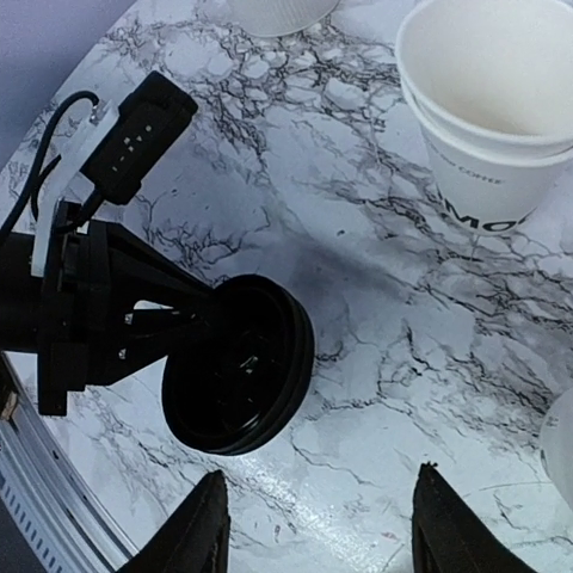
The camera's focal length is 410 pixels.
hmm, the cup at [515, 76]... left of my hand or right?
right
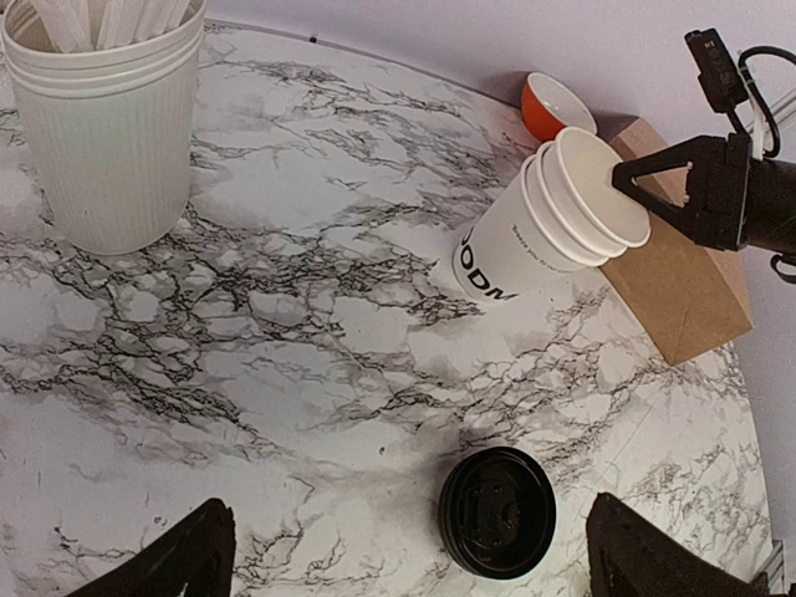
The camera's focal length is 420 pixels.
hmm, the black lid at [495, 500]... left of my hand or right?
right
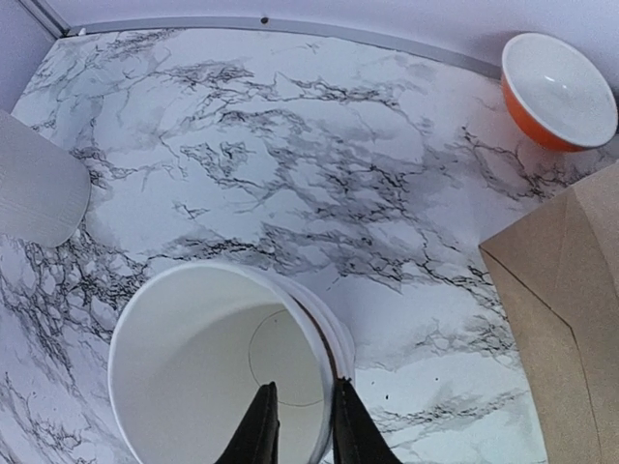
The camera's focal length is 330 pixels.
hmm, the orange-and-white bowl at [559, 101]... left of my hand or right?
right
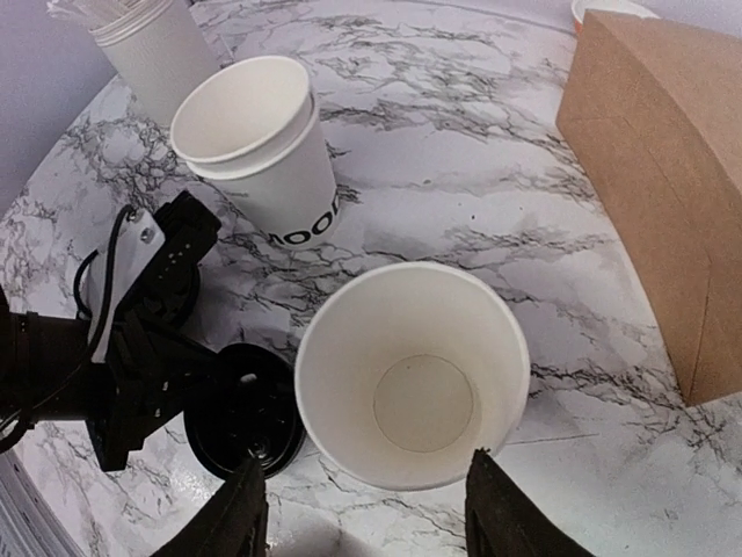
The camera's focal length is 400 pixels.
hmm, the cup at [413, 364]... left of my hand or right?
right
